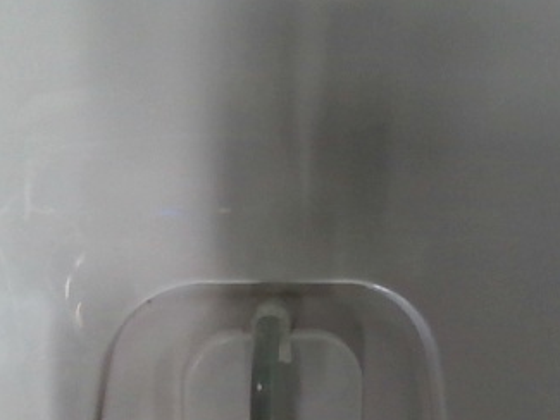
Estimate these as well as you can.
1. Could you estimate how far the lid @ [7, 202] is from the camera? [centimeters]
about 17.5 centimeters
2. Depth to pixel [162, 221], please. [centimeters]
about 18.0 centimeters
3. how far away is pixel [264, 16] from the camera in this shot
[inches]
about 7.1 inches
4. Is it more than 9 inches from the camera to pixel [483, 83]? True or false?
false
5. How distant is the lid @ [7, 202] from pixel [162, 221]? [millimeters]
about 40 millimeters
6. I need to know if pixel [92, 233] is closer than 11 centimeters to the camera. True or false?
false
